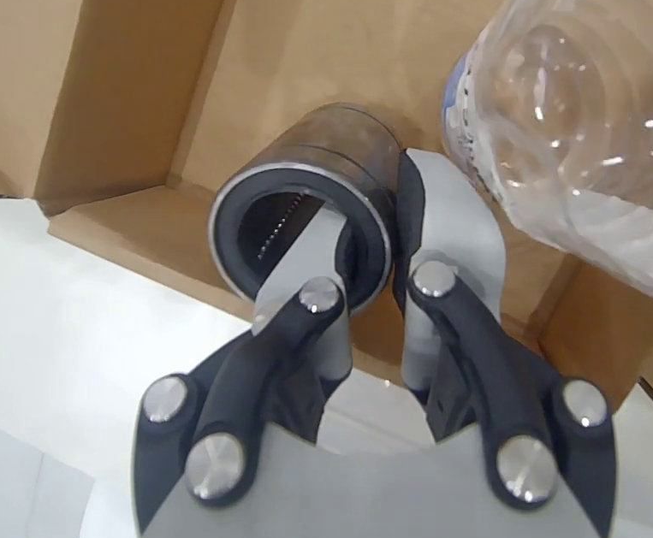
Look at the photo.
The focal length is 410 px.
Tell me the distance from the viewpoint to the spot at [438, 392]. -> about 3 in
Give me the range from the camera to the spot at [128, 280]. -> about 9 in
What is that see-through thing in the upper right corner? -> A clear plastic bottle.
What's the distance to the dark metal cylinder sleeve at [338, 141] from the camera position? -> about 5 in
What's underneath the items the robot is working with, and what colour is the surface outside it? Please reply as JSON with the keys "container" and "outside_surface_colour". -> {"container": "open cardboard box", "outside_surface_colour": "white"}
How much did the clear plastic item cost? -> Can't tell from the photo.
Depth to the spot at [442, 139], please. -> about 7 in
